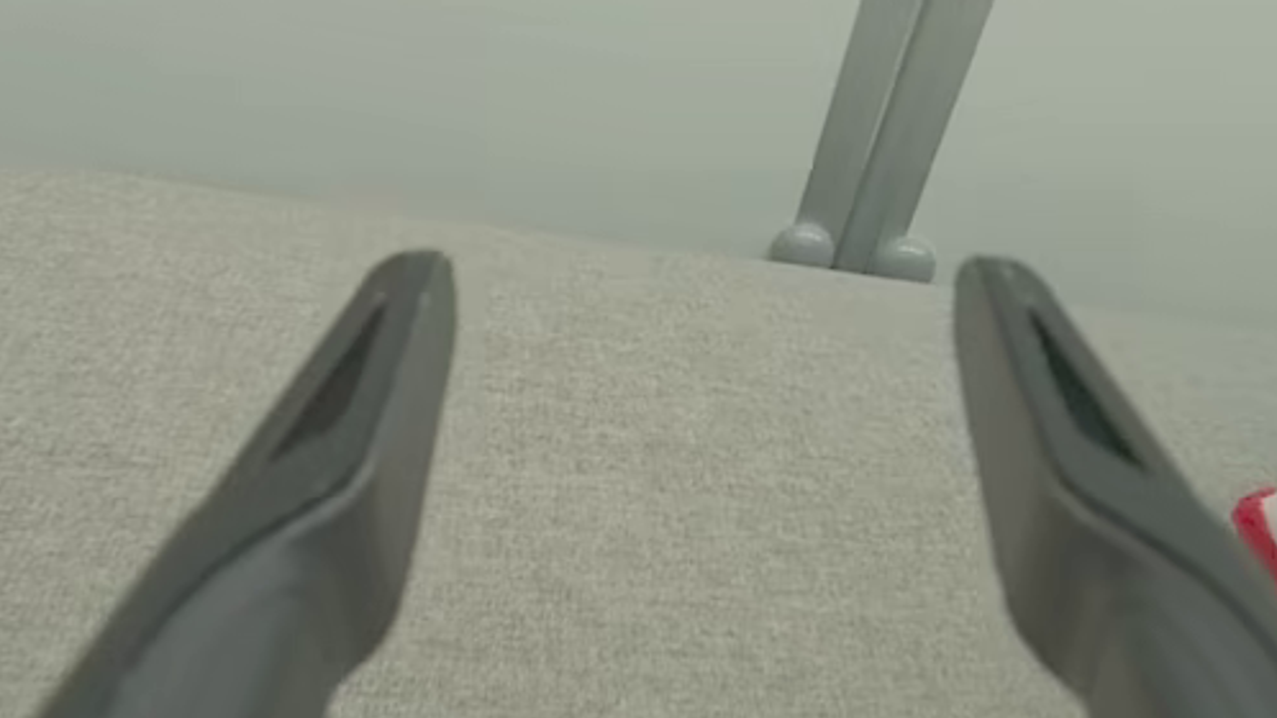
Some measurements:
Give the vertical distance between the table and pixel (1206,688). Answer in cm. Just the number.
16.5
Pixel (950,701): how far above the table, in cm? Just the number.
0.0
